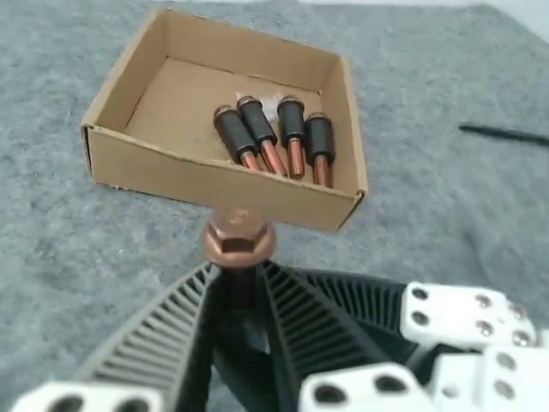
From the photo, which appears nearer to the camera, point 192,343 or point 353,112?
point 192,343

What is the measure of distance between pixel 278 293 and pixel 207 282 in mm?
21

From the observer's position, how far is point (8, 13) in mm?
276

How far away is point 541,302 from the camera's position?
24.1 cm

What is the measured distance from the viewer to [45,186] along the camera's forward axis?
196 millimetres

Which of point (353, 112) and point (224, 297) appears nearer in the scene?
point (224, 297)

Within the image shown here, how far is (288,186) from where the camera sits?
0.208m

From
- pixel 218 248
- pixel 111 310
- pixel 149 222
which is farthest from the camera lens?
pixel 149 222

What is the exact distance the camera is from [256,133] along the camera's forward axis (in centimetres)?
25.0

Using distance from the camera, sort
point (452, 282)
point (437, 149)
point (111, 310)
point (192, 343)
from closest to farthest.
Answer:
point (192, 343) < point (111, 310) < point (452, 282) < point (437, 149)

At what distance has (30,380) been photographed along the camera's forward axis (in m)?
0.146

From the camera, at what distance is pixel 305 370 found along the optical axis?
8.0cm

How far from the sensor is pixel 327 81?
318mm

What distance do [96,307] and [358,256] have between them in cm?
14.4

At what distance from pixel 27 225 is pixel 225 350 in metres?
0.119

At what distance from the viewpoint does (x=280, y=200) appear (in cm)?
21.5

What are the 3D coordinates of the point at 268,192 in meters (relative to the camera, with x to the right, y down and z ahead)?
(-0.003, -0.009, 0.211)

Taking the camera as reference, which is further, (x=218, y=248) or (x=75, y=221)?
(x=75, y=221)

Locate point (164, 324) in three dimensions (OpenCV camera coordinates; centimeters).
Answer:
(-2.6, 2.7, 9.2)

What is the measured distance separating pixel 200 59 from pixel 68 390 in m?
0.279

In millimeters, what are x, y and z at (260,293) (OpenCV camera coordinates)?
(-4, 26, 119)

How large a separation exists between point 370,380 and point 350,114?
0.208 metres

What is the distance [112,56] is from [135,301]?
194 mm
